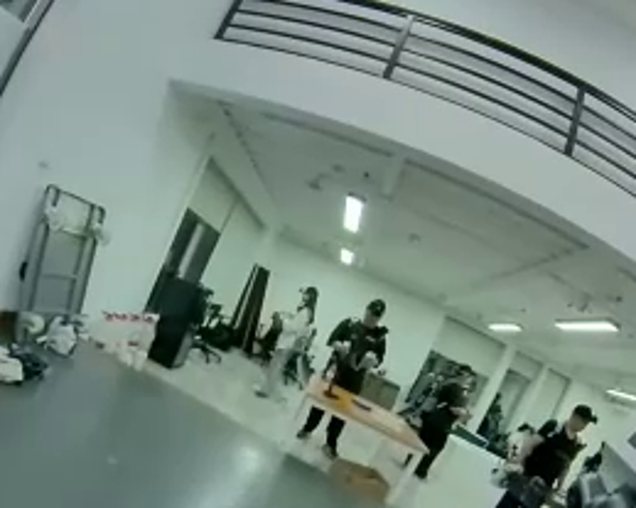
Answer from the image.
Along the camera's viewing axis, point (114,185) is 2.7 m out.
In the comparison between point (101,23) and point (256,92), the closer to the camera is point (101,23).
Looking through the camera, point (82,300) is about 2.5 m away.
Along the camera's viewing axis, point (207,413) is 2.5 m out.
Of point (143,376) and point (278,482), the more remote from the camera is point (143,376).
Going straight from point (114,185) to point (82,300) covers 1.0 m.
